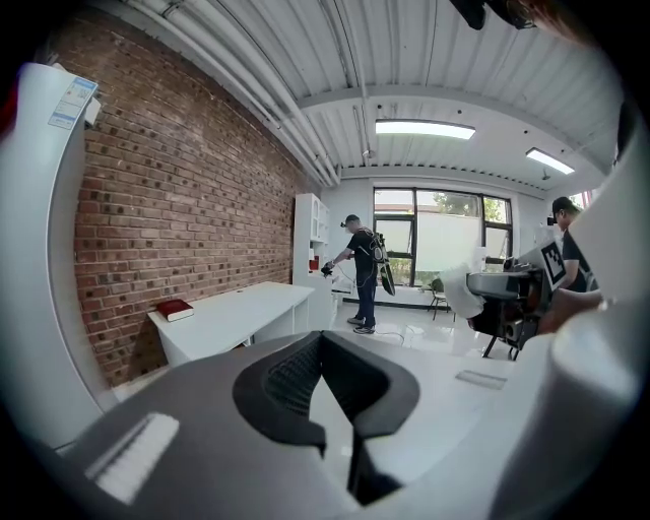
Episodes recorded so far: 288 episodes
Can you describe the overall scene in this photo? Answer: This is a bright room with a brick wall on one side, white furniture and a shiny pale floor, seen through a wide fisheye lens. A person wearing a cap and a backpack-like device stands near the far windows, and another person in a cap is on the right. A black chair back sits in the foreground, and long lights hang from a white ribbed ceiling.
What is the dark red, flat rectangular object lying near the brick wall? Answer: It looks like a book.
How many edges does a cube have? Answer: A cube has 12 edges.
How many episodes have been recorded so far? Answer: 288 episodes
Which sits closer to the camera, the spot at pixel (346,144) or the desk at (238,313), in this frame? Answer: desk at (238,313)
